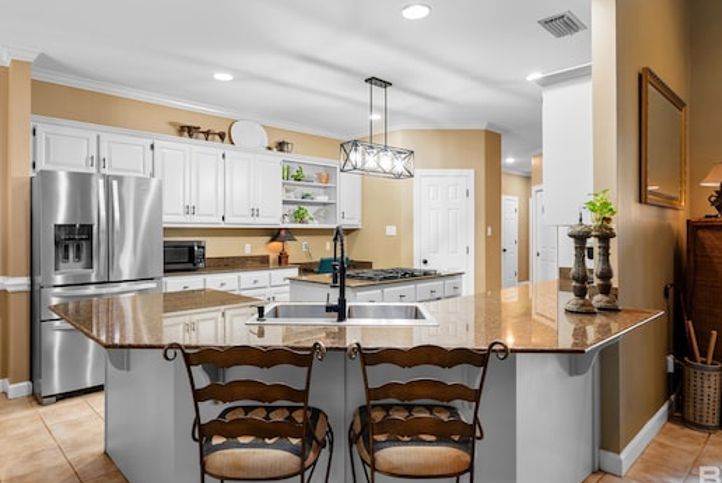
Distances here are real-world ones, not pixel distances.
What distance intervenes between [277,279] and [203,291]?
227cm

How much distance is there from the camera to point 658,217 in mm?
2936

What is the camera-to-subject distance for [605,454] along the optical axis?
2.43 meters

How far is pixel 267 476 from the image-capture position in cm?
144

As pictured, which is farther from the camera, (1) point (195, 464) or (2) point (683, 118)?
(2) point (683, 118)

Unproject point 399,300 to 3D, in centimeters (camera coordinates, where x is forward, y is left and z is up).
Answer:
(427, -36, -55)

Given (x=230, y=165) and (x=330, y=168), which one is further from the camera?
(x=330, y=168)

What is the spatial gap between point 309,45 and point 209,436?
9.25 feet

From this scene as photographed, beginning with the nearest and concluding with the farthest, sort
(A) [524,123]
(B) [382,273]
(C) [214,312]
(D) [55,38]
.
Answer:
(C) [214,312], (D) [55,38], (B) [382,273], (A) [524,123]

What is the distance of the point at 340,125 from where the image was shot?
583 centimetres

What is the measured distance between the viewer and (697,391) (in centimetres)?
299

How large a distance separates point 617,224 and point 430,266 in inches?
145

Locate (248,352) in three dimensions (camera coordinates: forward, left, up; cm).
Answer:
(142, 35, -35)

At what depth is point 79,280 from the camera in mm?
3518

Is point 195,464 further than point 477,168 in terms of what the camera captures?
No

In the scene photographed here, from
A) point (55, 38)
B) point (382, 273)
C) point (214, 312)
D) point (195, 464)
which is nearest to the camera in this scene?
point (195, 464)

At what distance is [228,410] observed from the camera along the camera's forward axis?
171 centimetres

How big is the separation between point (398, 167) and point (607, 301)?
92.7 inches

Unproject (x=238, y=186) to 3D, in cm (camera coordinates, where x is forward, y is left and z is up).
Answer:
(502, 138, 62)

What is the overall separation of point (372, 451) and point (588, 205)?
1546 mm

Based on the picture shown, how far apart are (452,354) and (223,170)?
4.05 m

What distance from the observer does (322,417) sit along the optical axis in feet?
5.47

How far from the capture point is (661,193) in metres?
2.85
